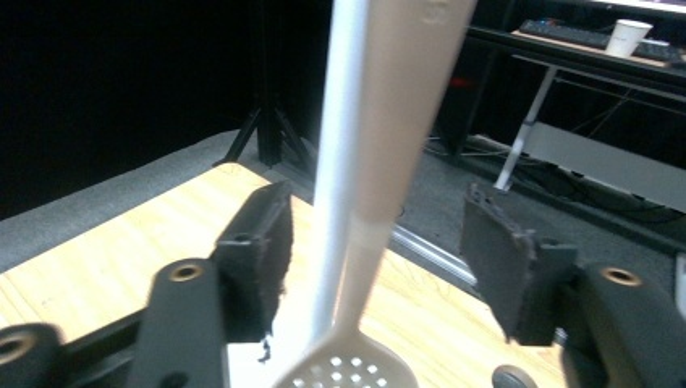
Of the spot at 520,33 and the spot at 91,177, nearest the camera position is the spot at 520,33.
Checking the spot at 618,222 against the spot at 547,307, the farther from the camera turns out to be the spot at 618,222.
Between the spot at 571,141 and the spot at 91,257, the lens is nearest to the spot at 91,257.
